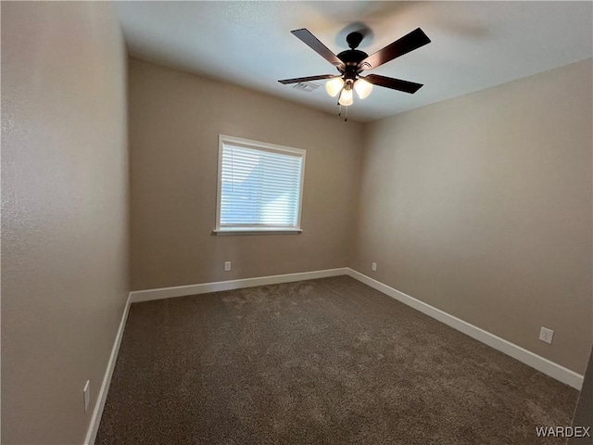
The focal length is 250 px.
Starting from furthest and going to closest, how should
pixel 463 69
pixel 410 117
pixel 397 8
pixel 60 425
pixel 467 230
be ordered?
1. pixel 410 117
2. pixel 467 230
3. pixel 463 69
4. pixel 397 8
5. pixel 60 425

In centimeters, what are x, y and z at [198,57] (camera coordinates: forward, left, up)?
(248, 95, 161)

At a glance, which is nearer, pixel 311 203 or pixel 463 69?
pixel 463 69

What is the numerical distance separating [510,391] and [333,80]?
277cm

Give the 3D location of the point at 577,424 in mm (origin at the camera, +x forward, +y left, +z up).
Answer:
(647, -715, -512)

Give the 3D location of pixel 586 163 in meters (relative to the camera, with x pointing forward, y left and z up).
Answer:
(2.02, -2.30, 0.47)

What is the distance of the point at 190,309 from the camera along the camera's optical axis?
9.39 ft

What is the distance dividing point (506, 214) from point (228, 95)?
3.30 meters

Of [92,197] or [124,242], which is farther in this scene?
[124,242]

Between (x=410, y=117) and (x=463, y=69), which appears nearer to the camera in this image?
(x=463, y=69)

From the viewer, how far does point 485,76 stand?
242cm

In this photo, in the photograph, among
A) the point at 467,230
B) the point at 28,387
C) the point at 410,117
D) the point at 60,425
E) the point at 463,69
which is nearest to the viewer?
the point at 28,387

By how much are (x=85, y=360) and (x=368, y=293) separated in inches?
127

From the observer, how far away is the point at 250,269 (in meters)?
3.59

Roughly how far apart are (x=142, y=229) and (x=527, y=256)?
12.8ft

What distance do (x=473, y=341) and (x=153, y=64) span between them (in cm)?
443

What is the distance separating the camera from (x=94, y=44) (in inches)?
51.9

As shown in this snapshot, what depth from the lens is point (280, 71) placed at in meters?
2.65

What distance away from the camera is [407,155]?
3486 millimetres

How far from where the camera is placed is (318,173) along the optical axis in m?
3.92

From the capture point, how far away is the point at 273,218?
373 centimetres

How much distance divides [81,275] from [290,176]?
2891 mm

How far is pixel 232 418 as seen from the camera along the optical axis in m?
1.55
